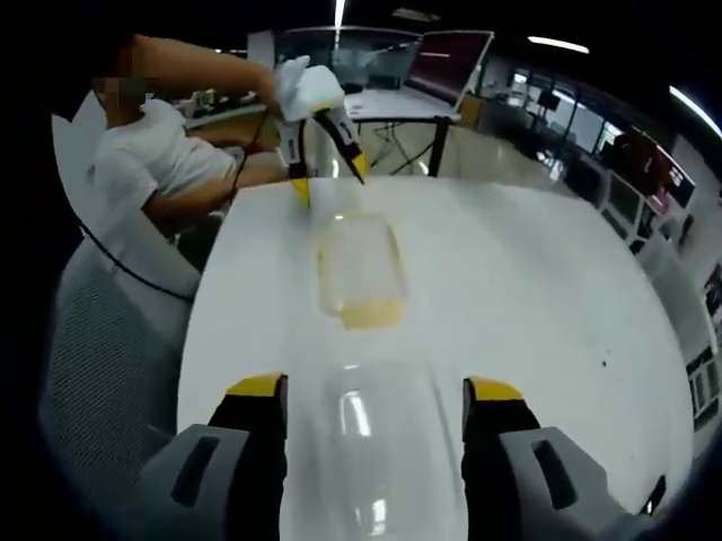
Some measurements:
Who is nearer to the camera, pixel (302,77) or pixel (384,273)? Pretty sure it's pixel (302,77).
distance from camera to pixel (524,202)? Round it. Pixel (524,202) sits about 49cm away.
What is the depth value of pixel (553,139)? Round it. Somewhere near 281cm.
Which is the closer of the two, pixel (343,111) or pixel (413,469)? Pixel (413,469) is nearer.
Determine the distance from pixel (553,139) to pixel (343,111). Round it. ~473cm
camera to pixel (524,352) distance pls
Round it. The depth is 24cm.
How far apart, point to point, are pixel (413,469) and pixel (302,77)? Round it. I get 41cm.
